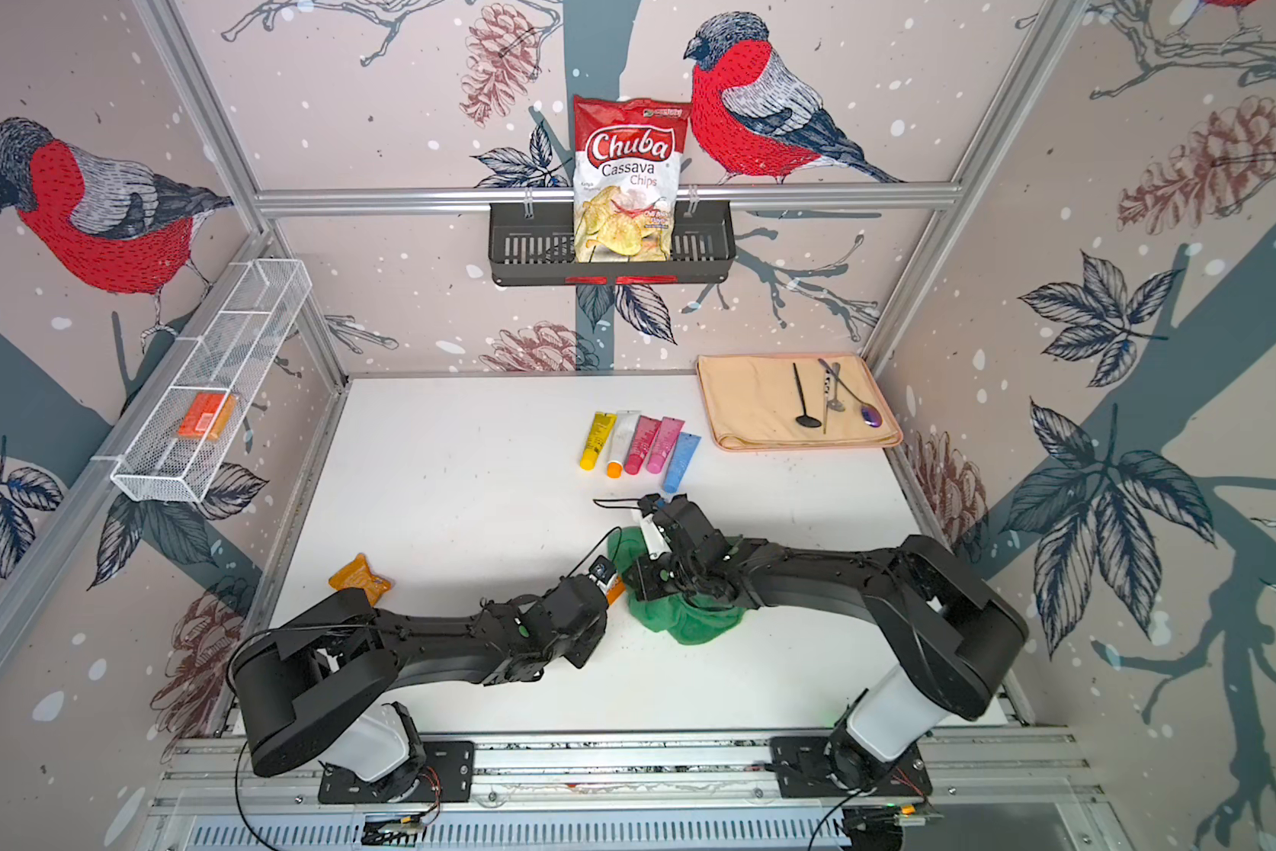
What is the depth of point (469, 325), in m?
1.191
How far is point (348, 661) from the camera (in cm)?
48.8
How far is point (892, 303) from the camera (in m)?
1.122
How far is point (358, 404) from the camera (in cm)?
120.0
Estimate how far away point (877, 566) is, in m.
0.514
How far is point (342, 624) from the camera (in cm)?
46.3
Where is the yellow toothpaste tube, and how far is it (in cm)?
(602, 425), 112.7 cm
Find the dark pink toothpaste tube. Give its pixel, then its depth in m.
(646, 428), 1.124 m
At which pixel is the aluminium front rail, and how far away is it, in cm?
(971, 767), 76.0 cm
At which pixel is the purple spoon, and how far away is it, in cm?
(872, 418), 114.8 cm
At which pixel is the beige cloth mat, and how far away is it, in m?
(755, 401), 1.196 m
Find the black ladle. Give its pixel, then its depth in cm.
(806, 420), 113.5 cm
